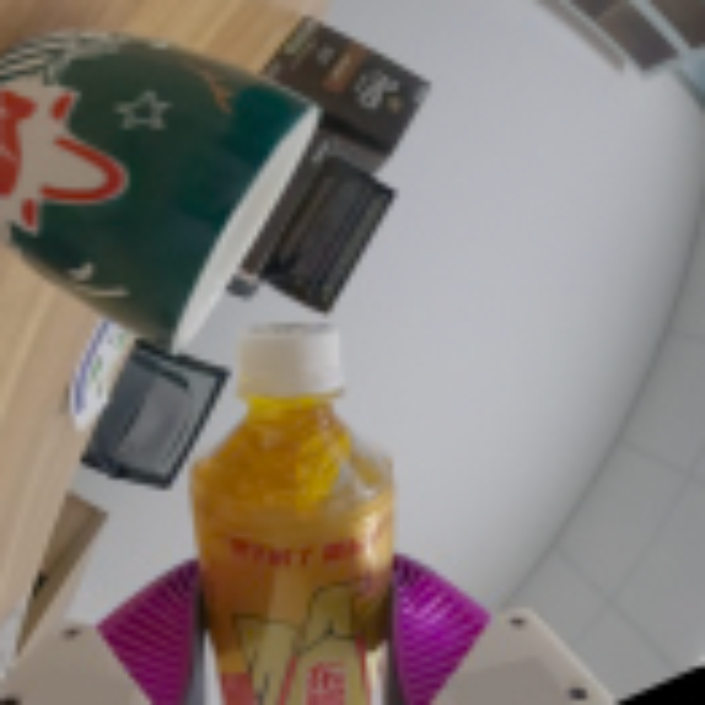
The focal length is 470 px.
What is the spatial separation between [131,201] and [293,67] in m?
0.39

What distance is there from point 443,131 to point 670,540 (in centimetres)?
182.8

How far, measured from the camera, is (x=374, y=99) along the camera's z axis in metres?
0.42

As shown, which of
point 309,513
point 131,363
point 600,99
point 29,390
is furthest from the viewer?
point 600,99

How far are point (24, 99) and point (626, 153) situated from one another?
231.2 cm

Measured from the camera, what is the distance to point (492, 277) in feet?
5.59

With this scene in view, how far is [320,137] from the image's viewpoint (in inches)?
15.82

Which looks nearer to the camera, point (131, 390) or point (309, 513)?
point (309, 513)

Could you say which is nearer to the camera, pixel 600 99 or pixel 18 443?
pixel 18 443

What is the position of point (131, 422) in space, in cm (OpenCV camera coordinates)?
(-59.1, 18.7, 116.0)

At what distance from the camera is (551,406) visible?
1835 millimetres

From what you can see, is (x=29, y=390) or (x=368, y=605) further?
(x=29, y=390)

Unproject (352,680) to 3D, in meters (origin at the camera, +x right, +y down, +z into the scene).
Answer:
(0.003, 0.090, 0.107)

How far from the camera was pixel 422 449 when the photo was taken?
1759 mm

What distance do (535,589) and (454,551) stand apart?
53.8 centimetres

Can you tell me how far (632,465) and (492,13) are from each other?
2071 mm

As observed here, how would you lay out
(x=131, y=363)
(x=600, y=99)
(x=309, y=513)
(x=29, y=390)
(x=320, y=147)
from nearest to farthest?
(x=309, y=513) → (x=29, y=390) → (x=320, y=147) → (x=131, y=363) → (x=600, y=99)

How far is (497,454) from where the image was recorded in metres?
1.82

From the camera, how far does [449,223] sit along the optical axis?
5.409ft

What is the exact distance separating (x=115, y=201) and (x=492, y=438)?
1.86 meters

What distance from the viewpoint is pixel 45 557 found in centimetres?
92.7

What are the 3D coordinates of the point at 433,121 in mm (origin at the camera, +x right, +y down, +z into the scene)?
(319, -857, 1584)

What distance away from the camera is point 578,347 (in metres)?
1.82
